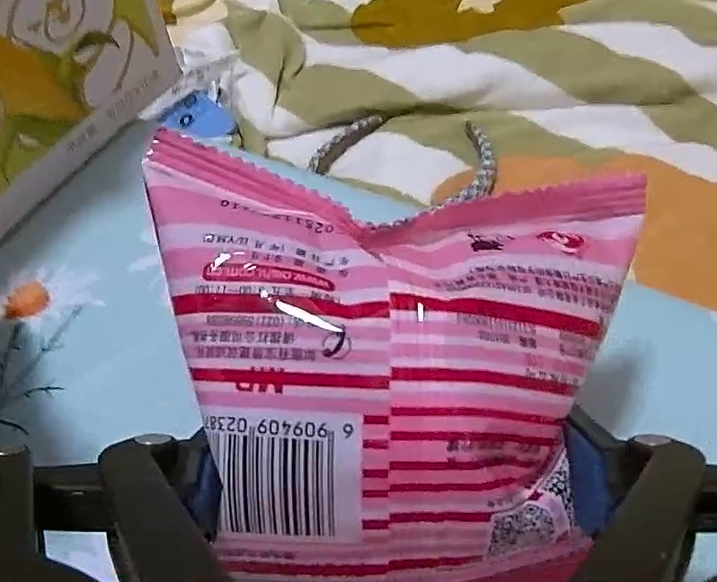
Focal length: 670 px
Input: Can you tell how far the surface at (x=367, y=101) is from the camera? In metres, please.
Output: 0.557
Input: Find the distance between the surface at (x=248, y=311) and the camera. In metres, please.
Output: 0.101
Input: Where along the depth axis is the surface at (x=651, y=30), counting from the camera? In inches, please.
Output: 21.6
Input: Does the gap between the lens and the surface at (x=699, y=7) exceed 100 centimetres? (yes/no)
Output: no
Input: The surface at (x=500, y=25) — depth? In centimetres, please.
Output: 60.7
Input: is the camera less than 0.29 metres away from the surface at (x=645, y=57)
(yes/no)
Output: no
